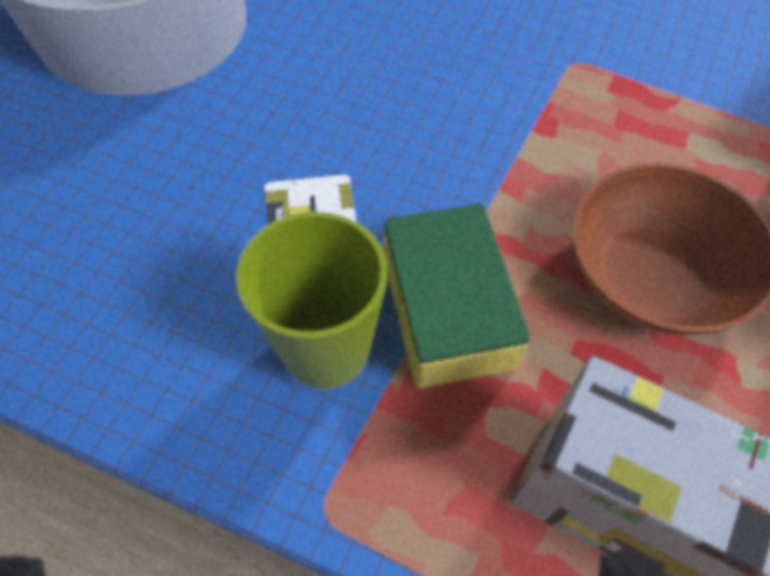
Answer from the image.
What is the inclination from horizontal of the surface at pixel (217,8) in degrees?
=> Around 85 deg.
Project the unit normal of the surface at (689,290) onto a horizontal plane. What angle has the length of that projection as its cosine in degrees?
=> Around 90 deg.
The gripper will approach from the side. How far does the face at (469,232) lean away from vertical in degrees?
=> Around 90 deg.
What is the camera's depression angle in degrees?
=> Around 58 deg.
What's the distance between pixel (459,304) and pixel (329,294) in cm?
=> Around 7 cm.
